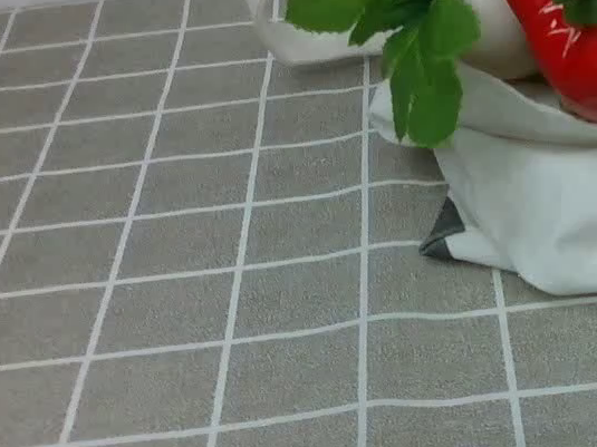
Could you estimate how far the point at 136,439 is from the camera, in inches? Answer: Approx. 12.8 inches.
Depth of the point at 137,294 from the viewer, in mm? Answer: Approx. 385 millimeters.
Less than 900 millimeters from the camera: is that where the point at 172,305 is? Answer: Yes.
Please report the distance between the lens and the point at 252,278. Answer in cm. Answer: Approx. 37.8 centimeters.
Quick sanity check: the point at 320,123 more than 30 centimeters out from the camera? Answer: Yes.
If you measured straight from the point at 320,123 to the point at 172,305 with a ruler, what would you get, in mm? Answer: Approx. 124 millimeters.
